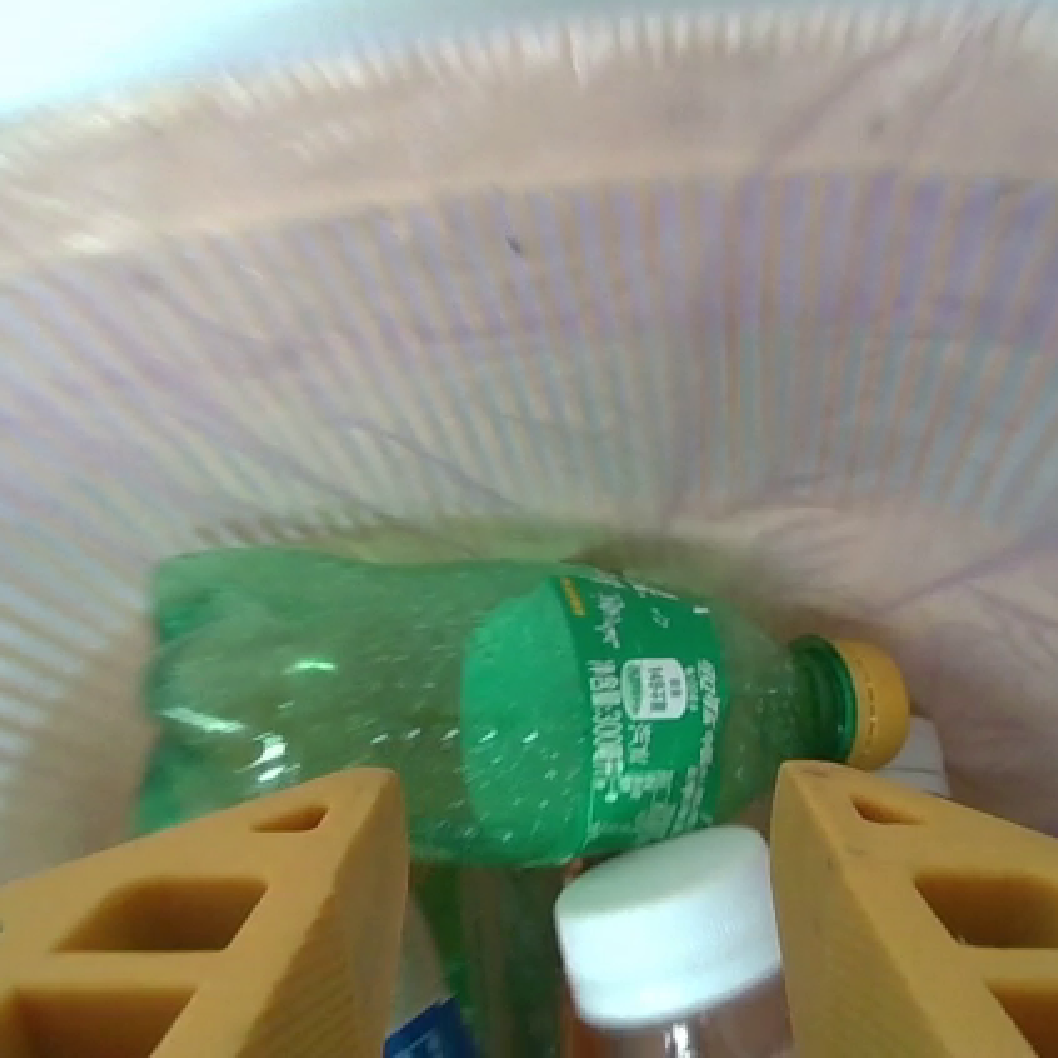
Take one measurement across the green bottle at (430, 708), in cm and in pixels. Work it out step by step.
Physical size ≈ 15.6 cm
Edges: (147, 692), (902, 736)
Size in the image = √((902 - 147)² + (736 - 692)²) = 756 px
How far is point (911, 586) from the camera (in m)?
0.20
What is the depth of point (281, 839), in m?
0.07
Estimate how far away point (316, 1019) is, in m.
0.07
